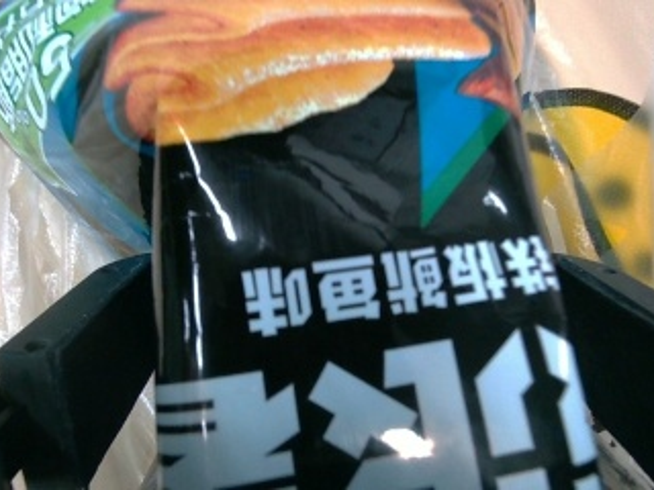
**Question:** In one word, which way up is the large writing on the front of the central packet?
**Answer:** Inverted

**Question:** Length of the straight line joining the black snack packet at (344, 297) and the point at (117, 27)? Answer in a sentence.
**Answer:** The 3D distance between the black snack packet at (344, 297) and the point at (117, 27) comes to 50 mm.

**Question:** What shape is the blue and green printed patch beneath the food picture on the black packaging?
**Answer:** It is roughly a triangle, tapering to a point.

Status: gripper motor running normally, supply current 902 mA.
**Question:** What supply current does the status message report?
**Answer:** 902 mA

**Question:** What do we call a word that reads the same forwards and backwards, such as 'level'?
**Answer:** A palindrome

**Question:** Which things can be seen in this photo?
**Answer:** There is a black snack packet with Chinese text, a blue and green package, something yellow with black markings, clear plastic, and two black gripper fingers.

